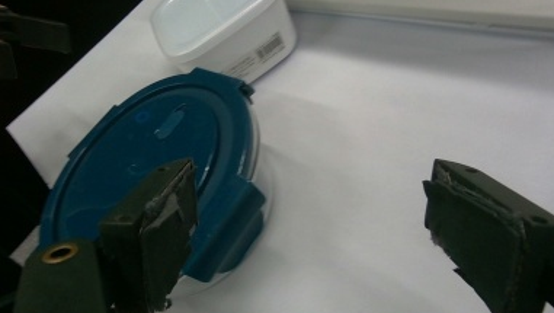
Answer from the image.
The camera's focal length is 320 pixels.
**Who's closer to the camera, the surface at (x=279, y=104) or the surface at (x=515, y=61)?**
the surface at (x=515, y=61)

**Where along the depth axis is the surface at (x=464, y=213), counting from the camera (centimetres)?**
7.7 cm

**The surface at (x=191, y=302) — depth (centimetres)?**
20.6 cm

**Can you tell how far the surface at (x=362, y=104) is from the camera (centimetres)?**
23.5 cm

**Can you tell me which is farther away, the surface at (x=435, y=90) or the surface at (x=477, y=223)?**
the surface at (x=435, y=90)

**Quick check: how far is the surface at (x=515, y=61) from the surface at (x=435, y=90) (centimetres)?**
5.1 cm

